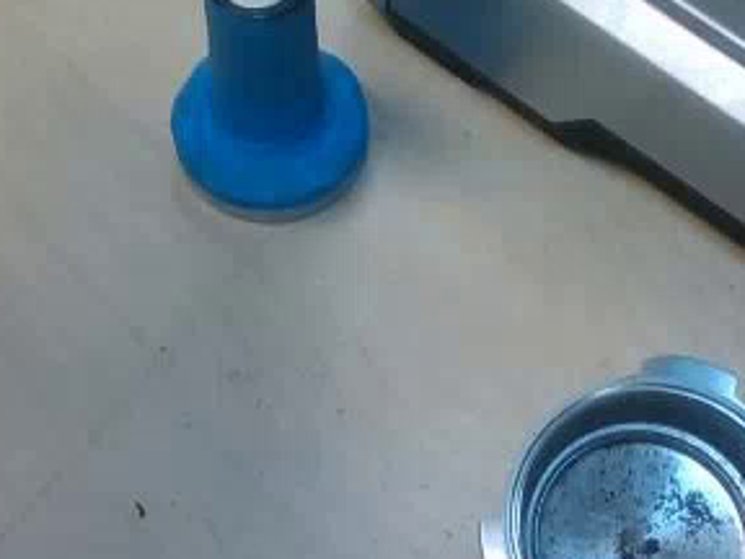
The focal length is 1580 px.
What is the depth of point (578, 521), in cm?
32.3
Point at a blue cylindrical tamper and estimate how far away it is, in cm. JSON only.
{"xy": [265, 102], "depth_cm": 38.2}
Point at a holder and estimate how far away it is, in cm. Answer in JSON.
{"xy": [655, 529], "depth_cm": 32.3}
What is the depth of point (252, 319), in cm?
39.5
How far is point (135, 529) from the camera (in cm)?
37.0
